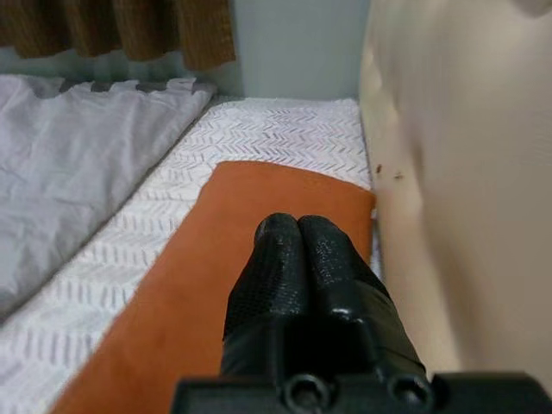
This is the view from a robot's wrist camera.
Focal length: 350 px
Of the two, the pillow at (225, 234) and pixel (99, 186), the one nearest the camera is the pillow at (225, 234).
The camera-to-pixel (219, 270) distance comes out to three hundred twenty-eight millimetres.
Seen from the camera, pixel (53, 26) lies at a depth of eight hundred thirty-six millimetres.
